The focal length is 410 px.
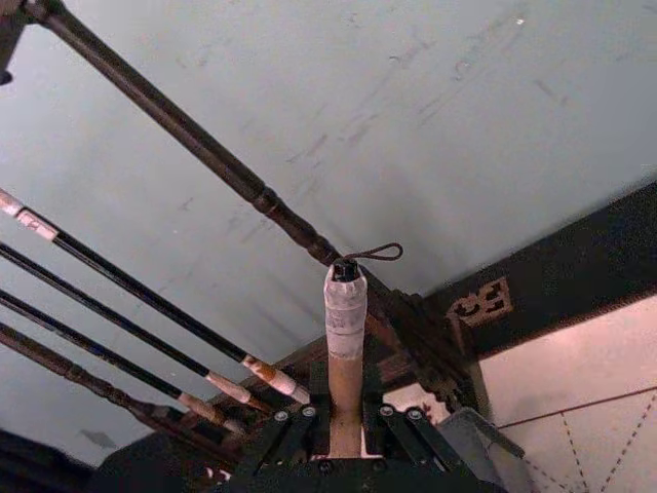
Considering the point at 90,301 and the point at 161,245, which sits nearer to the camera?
the point at 90,301

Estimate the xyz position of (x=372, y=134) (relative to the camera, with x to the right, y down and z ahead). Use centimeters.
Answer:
(3.4, -8.3, 29.8)

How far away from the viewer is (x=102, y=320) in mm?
506

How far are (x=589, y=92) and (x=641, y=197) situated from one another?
0.088 m

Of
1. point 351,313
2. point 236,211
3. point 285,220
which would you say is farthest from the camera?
point 236,211

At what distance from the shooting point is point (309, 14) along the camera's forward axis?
25.1 cm

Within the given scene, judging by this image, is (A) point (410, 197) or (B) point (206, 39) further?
(A) point (410, 197)

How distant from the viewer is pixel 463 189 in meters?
0.319

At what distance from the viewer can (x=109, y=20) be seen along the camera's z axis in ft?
0.874

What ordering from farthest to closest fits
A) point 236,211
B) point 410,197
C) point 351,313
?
point 236,211 > point 410,197 > point 351,313

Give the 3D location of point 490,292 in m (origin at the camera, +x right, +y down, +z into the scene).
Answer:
(0.134, 0.037, 0.330)

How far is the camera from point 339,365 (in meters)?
0.146

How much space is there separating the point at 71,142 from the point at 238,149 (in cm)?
14.5

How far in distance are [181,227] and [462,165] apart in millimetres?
256

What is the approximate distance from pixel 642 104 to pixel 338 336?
266 millimetres

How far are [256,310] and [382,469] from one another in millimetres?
354

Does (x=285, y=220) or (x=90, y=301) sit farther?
(x=90, y=301)

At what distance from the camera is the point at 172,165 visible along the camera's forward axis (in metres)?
0.337

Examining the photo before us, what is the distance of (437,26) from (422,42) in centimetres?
1.3

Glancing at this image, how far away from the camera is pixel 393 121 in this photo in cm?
29.0

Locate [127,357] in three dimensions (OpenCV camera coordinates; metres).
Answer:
(-0.274, 0.153, 0.554)

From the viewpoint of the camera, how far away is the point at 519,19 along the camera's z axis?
24.0cm

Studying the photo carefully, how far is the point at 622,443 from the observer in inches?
8.11
